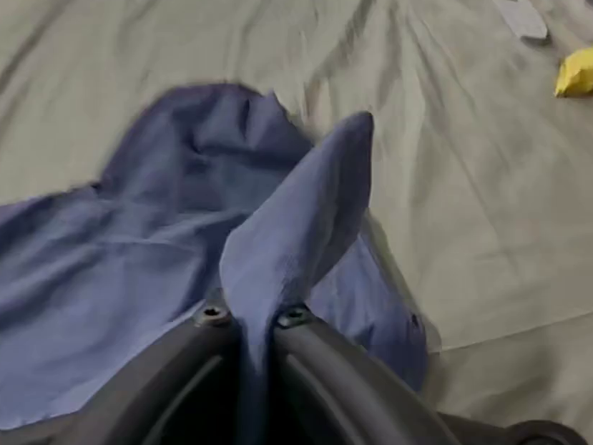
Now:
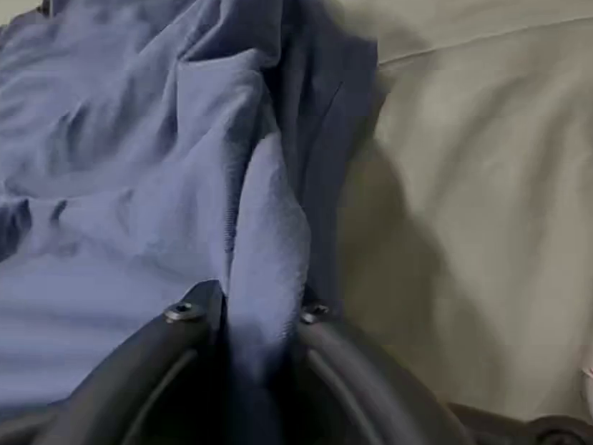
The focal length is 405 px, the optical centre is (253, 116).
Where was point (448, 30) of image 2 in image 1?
[482, 322]
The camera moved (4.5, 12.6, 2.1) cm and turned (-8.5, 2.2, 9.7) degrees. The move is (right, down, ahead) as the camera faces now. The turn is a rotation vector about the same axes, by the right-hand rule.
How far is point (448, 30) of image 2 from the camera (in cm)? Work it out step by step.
Match in image 1: (482, 322)
Lens distortion: too large to triangulate
Depth by eye ≈ 21.8 cm
